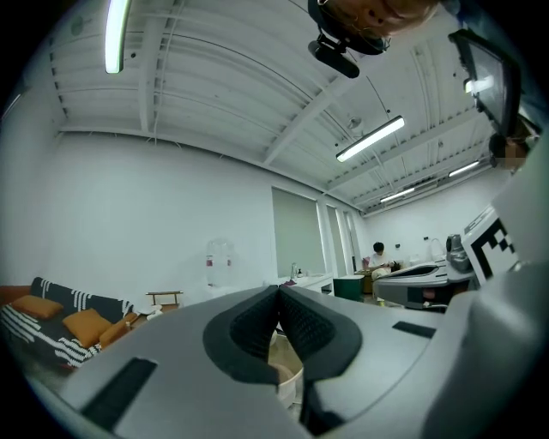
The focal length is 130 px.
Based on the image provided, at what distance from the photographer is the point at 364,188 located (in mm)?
3514

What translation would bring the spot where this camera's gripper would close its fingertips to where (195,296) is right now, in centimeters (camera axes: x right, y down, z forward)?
(-94.2, 81.3, 111.8)

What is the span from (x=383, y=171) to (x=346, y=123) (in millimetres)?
2025

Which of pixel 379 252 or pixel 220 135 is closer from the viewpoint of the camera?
pixel 220 135

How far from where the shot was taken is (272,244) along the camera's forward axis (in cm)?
204.8

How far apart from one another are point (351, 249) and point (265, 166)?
343.5 centimetres

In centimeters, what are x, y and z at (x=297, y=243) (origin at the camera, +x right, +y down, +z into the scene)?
(40.2, 44.5, 247.3)

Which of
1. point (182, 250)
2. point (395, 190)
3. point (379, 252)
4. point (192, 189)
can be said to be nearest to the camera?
point (182, 250)

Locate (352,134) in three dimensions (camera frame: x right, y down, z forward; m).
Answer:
(1.278, -1.473, 1.773)

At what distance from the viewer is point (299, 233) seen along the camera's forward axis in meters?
2.600

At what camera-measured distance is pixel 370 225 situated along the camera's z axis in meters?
4.723

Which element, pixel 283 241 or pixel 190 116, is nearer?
pixel 190 116

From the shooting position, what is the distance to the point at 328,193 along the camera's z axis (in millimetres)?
3351

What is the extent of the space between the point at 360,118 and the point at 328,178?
1898mm

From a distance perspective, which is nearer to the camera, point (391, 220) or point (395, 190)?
point (395, 190)

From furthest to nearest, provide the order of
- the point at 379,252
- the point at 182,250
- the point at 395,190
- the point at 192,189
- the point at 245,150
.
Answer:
1. the point at 395,190
2. the point at 379,252
3. the point at 245,150
4. the point at 192,189
5. the point at 182,250

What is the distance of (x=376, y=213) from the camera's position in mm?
4554

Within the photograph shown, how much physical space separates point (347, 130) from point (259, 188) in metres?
1.802

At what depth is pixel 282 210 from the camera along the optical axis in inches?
98.27

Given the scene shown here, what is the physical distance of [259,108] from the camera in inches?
55.35

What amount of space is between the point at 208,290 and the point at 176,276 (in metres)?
0.508

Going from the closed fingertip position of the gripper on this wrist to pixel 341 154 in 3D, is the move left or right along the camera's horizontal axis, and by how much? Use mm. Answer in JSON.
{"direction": "right", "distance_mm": 1054}

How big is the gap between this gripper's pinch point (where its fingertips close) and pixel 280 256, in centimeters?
208.4

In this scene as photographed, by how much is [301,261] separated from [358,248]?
2.698 meters

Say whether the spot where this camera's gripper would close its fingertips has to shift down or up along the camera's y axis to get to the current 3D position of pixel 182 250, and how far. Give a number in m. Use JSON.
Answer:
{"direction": "down", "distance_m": 0.295}

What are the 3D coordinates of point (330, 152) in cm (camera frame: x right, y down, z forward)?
(103.7, -132.3, 221.3)

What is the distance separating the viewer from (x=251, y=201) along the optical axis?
2066 mm
